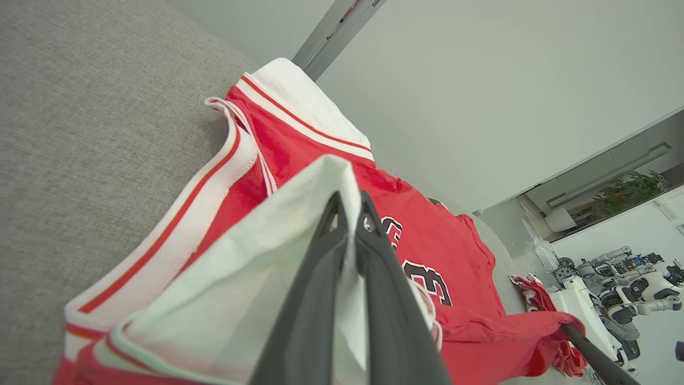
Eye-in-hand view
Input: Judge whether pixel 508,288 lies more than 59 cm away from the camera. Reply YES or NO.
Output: NO
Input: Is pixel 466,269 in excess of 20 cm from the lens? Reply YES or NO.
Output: YES
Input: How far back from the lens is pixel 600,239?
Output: Around 282.4 cm.
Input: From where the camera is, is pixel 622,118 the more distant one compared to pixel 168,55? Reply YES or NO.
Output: YES
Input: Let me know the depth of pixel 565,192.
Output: It's about 402.1 cm away.
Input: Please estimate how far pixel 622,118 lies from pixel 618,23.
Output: I get 39.7 cm.
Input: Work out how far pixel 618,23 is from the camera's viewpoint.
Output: That's 58.6 cm.
